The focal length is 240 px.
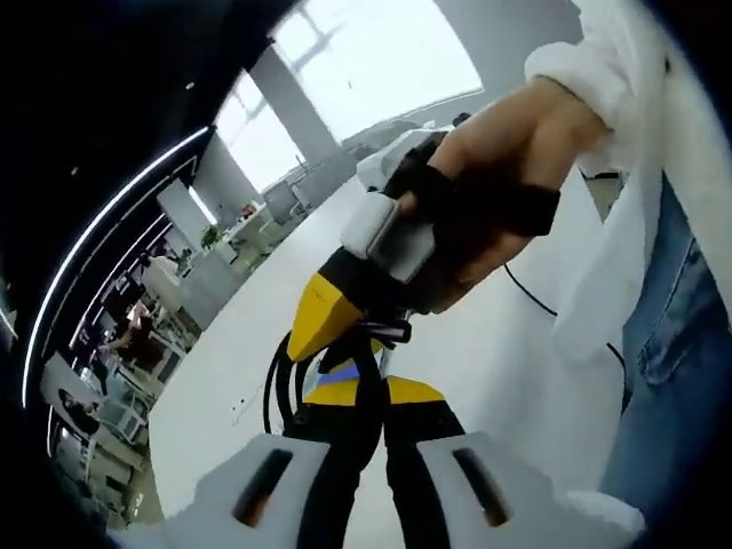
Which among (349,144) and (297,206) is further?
(297,206)

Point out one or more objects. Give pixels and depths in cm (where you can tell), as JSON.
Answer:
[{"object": "coiled black cable", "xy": [271, 378]}, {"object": "white table", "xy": [252, 355], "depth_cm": 50.5}]

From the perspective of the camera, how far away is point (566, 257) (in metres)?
0.289

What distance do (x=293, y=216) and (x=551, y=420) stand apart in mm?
2933

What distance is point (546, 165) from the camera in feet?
0.333

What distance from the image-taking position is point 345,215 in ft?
2.926

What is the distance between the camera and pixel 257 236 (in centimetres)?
326.1

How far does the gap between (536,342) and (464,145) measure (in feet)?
0.813

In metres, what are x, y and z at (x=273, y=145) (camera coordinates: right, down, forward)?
(-1.480, -1.854, 3.003)

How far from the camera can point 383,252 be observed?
4.58 inches

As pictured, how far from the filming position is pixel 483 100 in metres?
1.463

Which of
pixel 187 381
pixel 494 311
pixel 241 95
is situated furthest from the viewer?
pixel 241 95

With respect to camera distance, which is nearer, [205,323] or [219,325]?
[219,325]

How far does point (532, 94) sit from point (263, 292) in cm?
82.5

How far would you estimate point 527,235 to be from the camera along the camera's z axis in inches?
4.98

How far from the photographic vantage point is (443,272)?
0.463 ft

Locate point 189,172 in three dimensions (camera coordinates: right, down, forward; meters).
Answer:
(-4.471, -2.399, 4.194)
